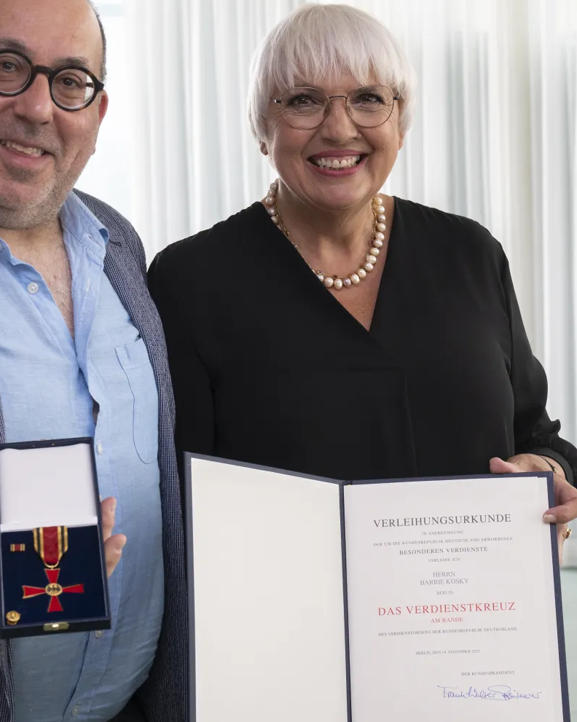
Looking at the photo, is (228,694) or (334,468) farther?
(334,468)

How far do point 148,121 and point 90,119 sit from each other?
15.8ft

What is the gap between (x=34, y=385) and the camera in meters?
1.38

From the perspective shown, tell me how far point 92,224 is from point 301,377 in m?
0.39

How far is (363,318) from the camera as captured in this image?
1.75 m

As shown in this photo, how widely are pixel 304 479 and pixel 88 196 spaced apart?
671mm

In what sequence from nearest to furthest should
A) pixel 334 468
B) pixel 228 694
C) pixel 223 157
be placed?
pixel 228 694
pixel 334 468
pixel 223 157

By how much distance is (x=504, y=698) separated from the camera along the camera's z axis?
141 centimetres

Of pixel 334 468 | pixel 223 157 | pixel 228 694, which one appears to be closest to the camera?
pixel 228 694

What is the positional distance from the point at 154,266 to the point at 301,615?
677 millimetres

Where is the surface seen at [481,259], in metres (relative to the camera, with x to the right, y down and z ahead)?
(0.33, -0.18, 1.85)

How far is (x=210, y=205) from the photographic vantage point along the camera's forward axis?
612 cm

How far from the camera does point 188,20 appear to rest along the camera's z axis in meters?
6.04

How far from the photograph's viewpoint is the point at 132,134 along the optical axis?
6237 millimetres

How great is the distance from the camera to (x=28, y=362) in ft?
4.56

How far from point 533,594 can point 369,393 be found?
397 millimetres

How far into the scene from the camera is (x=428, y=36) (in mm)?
5106

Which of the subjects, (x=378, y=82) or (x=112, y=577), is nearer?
(x=112, y=577)

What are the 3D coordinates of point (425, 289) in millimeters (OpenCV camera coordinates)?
(226, -118, 1774)

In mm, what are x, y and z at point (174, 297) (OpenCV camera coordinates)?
(-182, -101, 1717)

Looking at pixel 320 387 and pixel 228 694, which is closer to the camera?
pixel 228 694

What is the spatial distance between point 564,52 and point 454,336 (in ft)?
11.2

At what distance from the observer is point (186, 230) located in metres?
6.21
